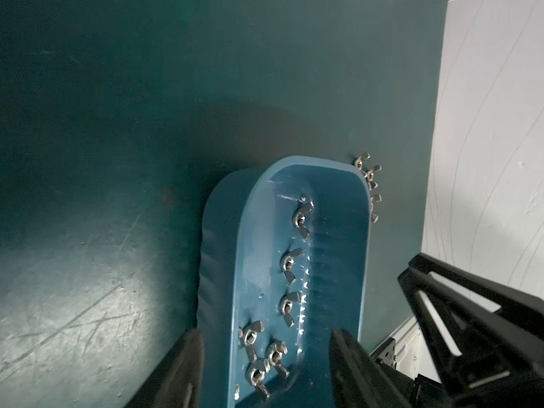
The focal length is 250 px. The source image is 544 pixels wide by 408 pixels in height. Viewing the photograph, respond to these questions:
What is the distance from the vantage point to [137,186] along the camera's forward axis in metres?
0.16

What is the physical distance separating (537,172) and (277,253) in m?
0.60

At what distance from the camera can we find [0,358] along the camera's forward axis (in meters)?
0.12

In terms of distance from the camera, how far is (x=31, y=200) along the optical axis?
0.12 metres

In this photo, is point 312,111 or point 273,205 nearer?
point 273,205

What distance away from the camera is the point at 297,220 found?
0.26 meters

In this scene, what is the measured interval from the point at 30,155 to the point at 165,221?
7.5 cm

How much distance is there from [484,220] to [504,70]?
303 mm

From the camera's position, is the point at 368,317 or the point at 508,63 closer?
the point at 368,317

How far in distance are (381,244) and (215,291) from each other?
353mm

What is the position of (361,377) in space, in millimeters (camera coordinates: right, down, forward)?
(25, 45, 70)

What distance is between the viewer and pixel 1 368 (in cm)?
12.1

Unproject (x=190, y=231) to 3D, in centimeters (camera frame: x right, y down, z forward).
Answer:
(-6.0, 1.9, 18.4)

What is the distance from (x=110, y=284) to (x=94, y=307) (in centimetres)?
1.4

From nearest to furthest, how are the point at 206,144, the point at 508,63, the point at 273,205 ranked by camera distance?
the point at 206,144 → the point at 273,205 → the point at 508,63

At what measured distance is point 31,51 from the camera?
11.7 centimetres

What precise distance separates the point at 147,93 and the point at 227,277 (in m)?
0.12

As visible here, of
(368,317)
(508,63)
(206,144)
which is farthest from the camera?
(508,63)

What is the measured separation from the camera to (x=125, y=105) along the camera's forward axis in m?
0.15

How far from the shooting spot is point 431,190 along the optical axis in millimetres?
639

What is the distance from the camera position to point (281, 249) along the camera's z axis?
0.25 m

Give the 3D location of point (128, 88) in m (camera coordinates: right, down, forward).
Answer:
(-0.085, -0.064, 0.147)

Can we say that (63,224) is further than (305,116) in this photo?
No
